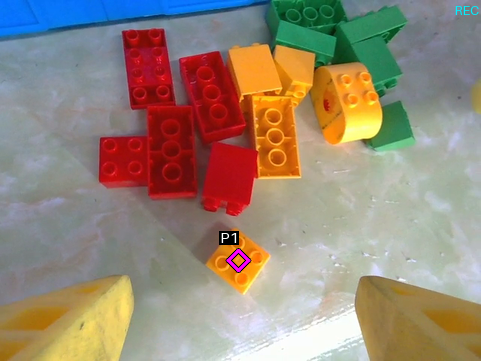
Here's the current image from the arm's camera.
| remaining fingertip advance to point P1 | 75mm |
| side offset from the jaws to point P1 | left: 4mm |
